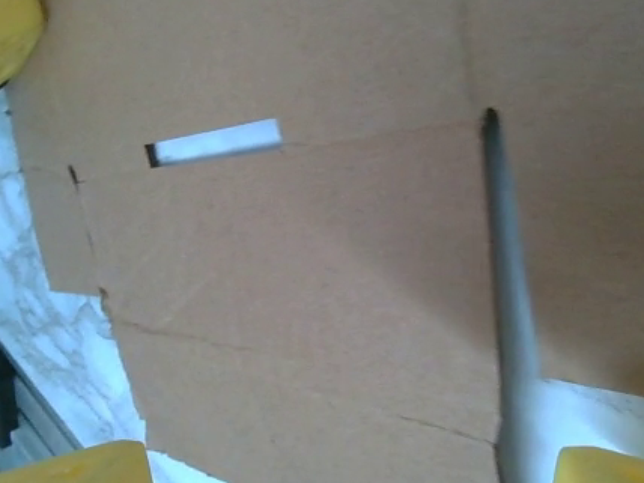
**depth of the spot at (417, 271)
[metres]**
0.117 metres

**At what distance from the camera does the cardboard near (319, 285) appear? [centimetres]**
13.8 centimetres

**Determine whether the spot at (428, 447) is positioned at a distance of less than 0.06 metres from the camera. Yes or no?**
No

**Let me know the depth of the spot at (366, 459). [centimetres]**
14.3 centimetres

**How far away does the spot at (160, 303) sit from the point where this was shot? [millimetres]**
194 millimetres

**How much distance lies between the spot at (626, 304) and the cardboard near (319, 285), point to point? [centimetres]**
6.8 centimetres

